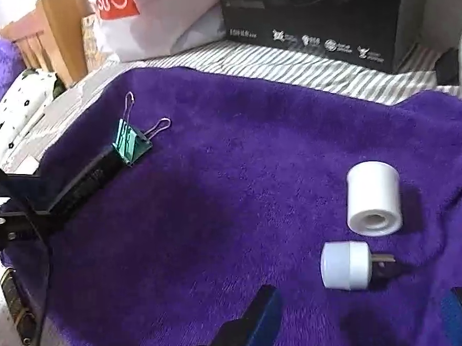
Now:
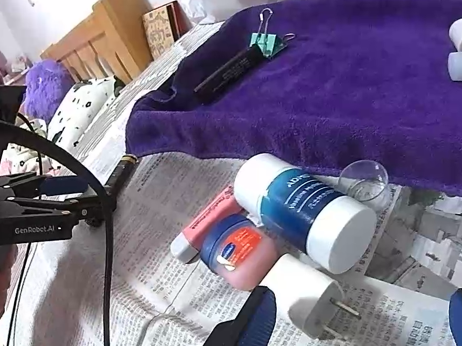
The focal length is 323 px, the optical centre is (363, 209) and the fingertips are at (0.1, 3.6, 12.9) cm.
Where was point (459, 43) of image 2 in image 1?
[352, 214]
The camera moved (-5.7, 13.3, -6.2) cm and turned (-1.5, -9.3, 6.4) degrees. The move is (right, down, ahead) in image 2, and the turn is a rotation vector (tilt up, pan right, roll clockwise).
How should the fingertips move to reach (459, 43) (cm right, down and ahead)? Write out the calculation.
Match in image 1: (352, 214)
Lens distortion: too large to triangulate
Depth ~ 22.9 cm
Right of the camera ~ 7.7 cm
Down from the camera ~ -13.4 cm
From the fingertips = (right, down, depth) - fingertips = (7.7, -13.4, 22.9) - (0.1, 3.6, 12.9) = (7.6, -17.0, 10.0) cm
Between the fingers? no
